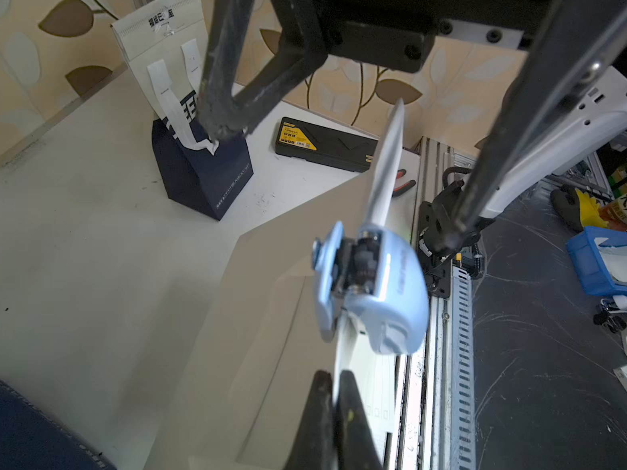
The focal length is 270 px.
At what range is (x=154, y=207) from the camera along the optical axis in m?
0.481

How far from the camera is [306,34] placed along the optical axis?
120mm

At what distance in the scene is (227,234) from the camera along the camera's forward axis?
475 mm

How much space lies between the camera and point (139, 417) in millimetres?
344

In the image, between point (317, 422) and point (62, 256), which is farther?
point (62, 256)

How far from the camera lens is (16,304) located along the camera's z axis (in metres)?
0.385

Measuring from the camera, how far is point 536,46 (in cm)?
5.7

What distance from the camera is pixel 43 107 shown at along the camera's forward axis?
537 millimetres

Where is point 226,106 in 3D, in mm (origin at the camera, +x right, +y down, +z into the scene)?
(-33, -47, 107)

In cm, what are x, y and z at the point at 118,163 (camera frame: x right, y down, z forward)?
(-34.6, -12.0, 51.1)

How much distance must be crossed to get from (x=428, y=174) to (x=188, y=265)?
53.5 cm

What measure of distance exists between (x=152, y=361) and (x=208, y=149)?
27.8 centimetres

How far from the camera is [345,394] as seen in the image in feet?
0.264

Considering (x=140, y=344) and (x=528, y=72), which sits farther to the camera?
(x=140, y=344)

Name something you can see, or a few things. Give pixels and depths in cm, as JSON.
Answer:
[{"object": "stapler", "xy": [371, 285], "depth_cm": 8.3}]

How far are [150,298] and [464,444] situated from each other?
1.609 feet

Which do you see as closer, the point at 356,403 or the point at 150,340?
the point at 356,403

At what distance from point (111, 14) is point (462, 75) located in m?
0.757
